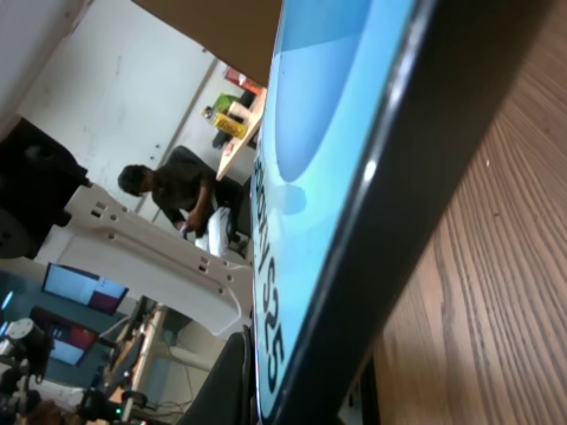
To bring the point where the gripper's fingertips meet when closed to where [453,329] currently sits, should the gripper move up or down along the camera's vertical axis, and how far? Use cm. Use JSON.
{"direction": "down", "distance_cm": 7.6}

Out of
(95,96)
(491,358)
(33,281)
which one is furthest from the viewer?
(33,281)

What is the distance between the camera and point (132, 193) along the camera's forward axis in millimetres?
2759

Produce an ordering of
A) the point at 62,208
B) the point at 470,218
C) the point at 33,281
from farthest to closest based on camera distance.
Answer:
the point at 33,281 > the point at 470,218 > the point at 62,208

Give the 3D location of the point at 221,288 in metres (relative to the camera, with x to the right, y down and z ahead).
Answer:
(-0.058, 0.071, 0.357)

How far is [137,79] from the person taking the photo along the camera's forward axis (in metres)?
2.69

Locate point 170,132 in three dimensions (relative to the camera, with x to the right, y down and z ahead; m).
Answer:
(-0.864, -0.610, 2.884)

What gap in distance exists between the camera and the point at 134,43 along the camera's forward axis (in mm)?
2586

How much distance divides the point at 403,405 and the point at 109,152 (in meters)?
3.00

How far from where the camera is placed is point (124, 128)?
283.6cm

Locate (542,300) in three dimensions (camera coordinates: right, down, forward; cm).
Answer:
(20.3, 6.9, 30.9)

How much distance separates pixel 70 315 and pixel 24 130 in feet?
8.02

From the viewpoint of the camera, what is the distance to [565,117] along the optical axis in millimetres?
362

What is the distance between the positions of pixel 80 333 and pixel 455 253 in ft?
7.85

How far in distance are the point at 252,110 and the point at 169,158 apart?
0.85 meters

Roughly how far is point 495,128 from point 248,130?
1.81 m

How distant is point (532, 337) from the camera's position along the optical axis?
0.30 metres

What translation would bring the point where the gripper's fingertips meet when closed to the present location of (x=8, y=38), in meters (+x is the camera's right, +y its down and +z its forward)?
(-0.153, -0.135, 0.116)

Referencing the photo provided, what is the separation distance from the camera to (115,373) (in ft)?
6.34

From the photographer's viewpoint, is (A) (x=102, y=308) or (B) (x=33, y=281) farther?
(B) (x=33, y=281)

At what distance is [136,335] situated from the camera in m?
1.85

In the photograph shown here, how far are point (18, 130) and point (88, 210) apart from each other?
0.08 meters

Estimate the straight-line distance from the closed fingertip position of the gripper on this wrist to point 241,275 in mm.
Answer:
293

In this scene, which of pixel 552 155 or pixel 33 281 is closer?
pixel 552 155

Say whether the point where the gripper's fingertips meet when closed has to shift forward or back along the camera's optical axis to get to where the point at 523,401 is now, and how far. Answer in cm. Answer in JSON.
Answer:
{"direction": "forward", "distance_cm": 19.5}

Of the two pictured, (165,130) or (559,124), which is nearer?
(559,124)

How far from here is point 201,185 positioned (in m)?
2.62
